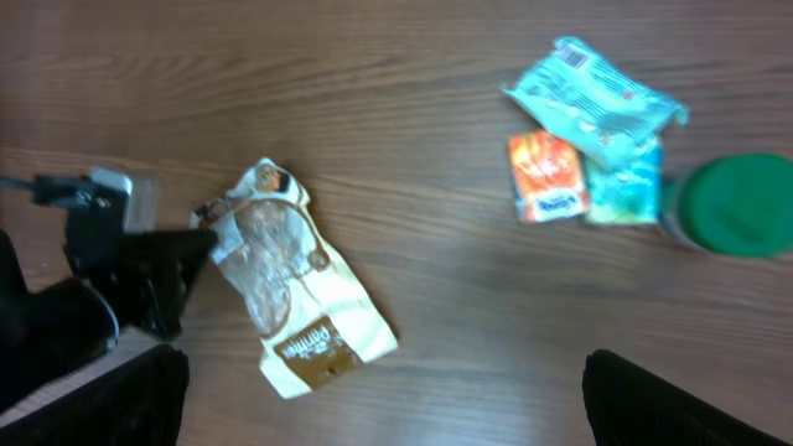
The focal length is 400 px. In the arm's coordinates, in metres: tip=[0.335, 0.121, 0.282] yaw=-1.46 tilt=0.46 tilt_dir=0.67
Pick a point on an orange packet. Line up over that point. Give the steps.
Orange packet: pixel (552, 198)
Going straight down, the gripper lands at: (471, 245)
Error right in the image ≈ 0.066 m
Error up in the image ≈ 0.043 m
Image right, in the arm's axes = (cos(yaw), sin(yaw)) = (cos(-1.46), sin(-1.46)) = (0.111, -0.994)
Image up, in the arm's axes = (-sin(yaw), cos(yaw)) = (0.994, 0.111)
Move = error right * image right + error up * image up = 0.066 * (0.111, -0.994) + 0.043 * (0.994, 0.111) = (0.050, -0.061) m
Target = tip + move = (0.335, 0.121) + (0.050, -0.061) = (0.385, 0.060) m
Distance to move = sqrt(0.050^2 + (-0.061)^2) = 0.079 m
Lined up to begin with (within 0.02 m)? 0.079 >= 0.02, so no
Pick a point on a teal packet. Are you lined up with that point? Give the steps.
Teal packet: pixel (596, 109)
Going straight down, the gripper lands at: (471, 245)
Error right in the image ≈ 0.094 m
Error up in the image ≈ 0.111 m
Image right, in the arm's axes = (cos(yaw), sin(yaw)) = (cos(-1.46), sin(-1.46)) = (0.111, -0.994)
Image up, in the arm's axes = (-sin(yaw), cos(yaw)) = (0.994, 0.111)
Move = error right * image right + error up * image up = 0.094 * (0.111, -0.994) + 0.111 * (0.994, 0.111) = (0.121, -0.081) m
Target = tip + move = (0.335, 0.121) + (0.121, -0.081) = (0.456, 0.040) m
Distance to move = sqrt(0.121^2 + (-0.081)^2) = 0.146 m
Lined up (within 0.02 m)? 0.146 >= 0.02, so no
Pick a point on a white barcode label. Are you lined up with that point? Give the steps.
White barcode label: pixel (574, 57)
Going straight down, the gripper lands at: (471, 245)
Error right in the image ≈ 0.081 m
Error up in the image ≈ 0.158 m
Image right, in the arm's axes = (cos(yaw), sin(yaw)) = (cos(-1.46), sin(-1.46)) = (0.111, -0.994)
Image up, in the arm's axes = (-sin(yaw), cos(yaw)) = (0.994, 0.111)
Move = error right * image right + error up * image up = 0.081 * (0.111, -0.994) + 0.158 * (0.994, 0.111) = (0.166, -0.063) m
Target = tip + move = (0.335, 0.121) + (0.166, -0.063) = (0.501, 0.058) m
Distance to move = sqrt(0.166^2 + (-0.063)^2) = 0.178 m
Lined up (within 0.02 m)? 0.178 >= 0.02, so no
